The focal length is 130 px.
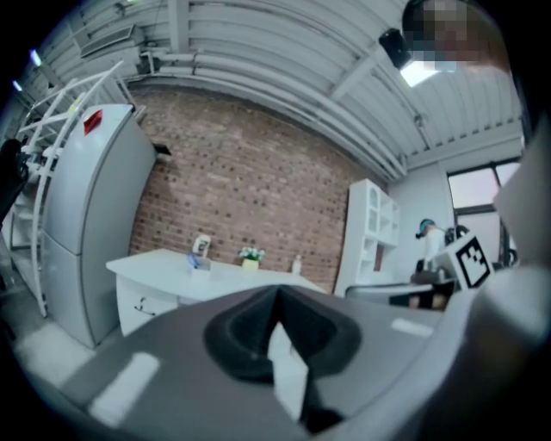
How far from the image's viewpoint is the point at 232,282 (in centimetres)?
65.3

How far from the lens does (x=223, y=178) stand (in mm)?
1043

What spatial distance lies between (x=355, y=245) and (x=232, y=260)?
4.044 ft

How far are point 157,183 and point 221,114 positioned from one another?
0.921m

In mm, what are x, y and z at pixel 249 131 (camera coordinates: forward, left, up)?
(1150, 270, 907)

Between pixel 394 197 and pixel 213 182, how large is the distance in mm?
2830

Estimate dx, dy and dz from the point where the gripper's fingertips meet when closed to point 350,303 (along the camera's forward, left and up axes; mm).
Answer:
(-47, -37, 4)

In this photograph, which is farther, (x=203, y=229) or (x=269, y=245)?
(x=269, y=245)

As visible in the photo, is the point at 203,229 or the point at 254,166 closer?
the point at 203,229

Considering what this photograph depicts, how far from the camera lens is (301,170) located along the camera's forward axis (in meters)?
1.326

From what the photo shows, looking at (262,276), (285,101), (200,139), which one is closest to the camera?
(262,276)

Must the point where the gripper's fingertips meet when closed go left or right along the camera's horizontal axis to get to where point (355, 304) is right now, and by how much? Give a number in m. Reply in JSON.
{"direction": "right", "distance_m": 0.039}

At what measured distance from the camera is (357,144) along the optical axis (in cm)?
150.1

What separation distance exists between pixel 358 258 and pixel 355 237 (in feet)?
0.766

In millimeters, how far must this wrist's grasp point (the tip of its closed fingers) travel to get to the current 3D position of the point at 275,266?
1101

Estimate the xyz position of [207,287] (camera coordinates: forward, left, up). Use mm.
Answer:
(506, 305, -300)

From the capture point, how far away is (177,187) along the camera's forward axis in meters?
0.904

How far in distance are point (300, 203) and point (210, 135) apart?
3.628ft

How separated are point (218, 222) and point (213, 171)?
0.443 meters

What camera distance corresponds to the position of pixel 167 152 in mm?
794

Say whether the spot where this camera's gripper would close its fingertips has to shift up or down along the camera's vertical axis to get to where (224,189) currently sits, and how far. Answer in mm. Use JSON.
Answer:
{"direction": "up", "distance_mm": 314}

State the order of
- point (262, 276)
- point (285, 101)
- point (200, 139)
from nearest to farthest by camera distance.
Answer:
point (262, 276)
point (200, 139)
point (285, 101)

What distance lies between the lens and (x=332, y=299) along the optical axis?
75 millimetres

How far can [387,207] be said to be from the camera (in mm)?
1477

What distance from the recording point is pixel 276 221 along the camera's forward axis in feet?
3.885

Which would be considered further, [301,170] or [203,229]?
[301,170]

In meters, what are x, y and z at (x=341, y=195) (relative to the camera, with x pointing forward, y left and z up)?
(1.508, -0.820, 0.309)
